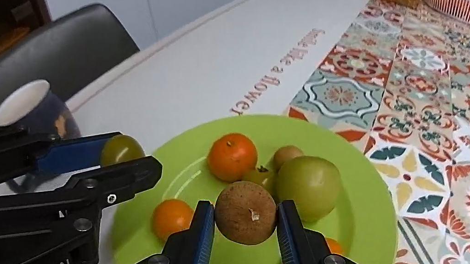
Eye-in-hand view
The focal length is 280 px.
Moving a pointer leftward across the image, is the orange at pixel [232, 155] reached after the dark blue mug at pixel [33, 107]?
no
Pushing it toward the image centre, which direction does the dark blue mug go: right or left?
right
